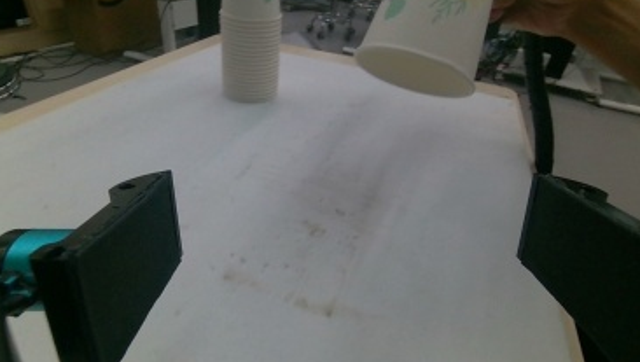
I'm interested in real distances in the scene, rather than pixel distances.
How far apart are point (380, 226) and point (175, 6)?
193.3 centimetres

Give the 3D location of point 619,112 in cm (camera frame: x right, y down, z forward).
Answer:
(202.4, -46.0, 257.1)

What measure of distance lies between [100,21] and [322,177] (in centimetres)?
215.4

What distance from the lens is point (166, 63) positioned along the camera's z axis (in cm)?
58.8

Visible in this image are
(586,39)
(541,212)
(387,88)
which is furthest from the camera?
(387,88)

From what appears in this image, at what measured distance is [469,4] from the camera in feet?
0.711

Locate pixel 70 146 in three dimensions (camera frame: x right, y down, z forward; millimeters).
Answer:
(-238, -33, 358)

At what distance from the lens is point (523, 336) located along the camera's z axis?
232 millimetres

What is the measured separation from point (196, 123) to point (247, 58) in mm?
97

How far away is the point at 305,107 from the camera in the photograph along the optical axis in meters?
0.498

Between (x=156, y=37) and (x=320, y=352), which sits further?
(x=156, y=37)

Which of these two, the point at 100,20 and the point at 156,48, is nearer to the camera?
the point at 100,20

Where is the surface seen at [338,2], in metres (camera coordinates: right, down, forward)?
(0.186, -1.814, 3.867)

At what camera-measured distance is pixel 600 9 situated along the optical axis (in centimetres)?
33.0

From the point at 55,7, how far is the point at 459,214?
99.23 inches

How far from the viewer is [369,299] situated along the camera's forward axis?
24.3 cm

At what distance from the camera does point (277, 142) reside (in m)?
0.409

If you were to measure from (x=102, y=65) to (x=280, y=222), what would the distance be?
7.031 ft

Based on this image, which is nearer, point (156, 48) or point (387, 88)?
point (387, 88)

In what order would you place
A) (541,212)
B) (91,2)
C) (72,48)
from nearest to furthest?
(541,212)
(91,2)
(72,48)

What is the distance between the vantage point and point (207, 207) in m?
0.303

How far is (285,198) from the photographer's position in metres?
0.326

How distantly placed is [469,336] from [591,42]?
11.68 inches
